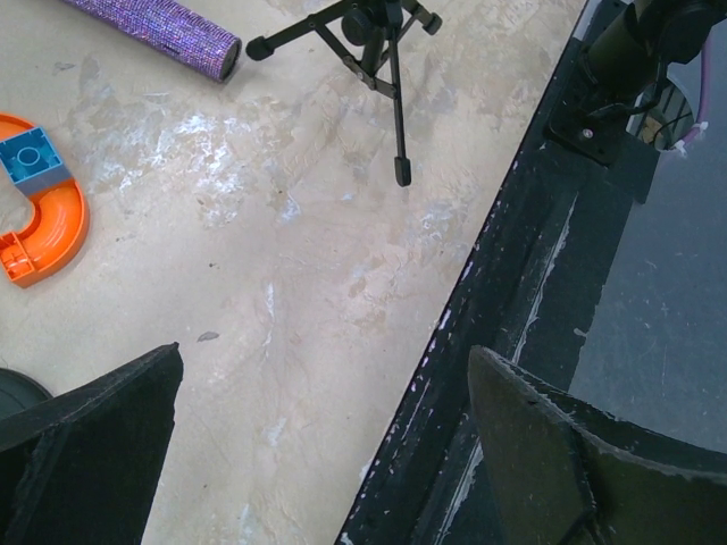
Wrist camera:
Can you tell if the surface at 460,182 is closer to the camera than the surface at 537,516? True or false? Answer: false
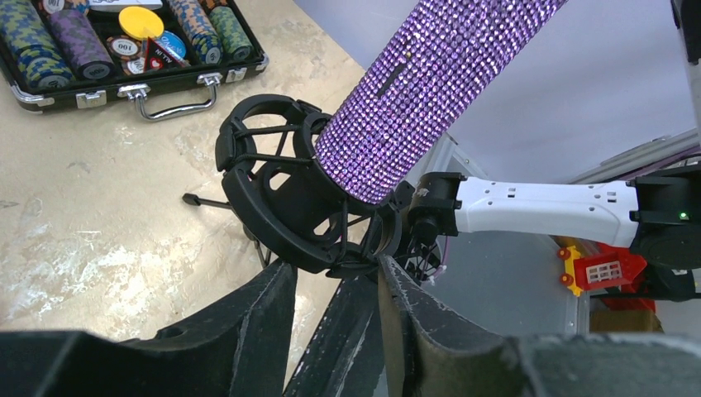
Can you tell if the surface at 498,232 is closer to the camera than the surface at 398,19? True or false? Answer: false
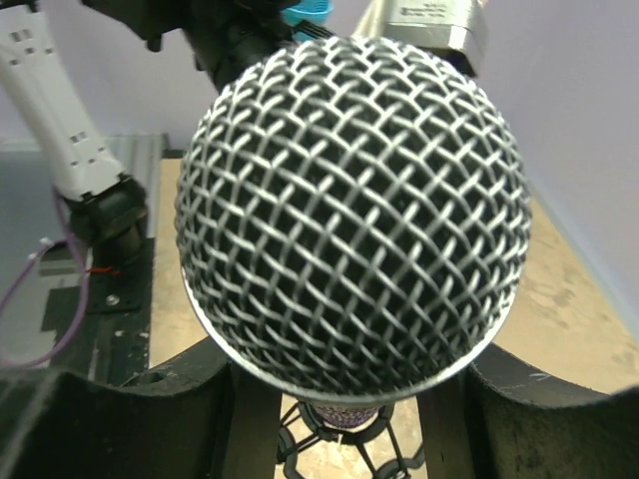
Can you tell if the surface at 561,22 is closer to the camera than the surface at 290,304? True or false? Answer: false
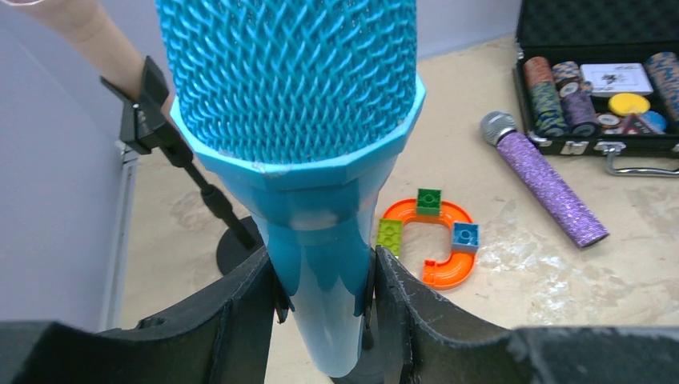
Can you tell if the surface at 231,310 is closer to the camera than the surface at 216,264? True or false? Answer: true
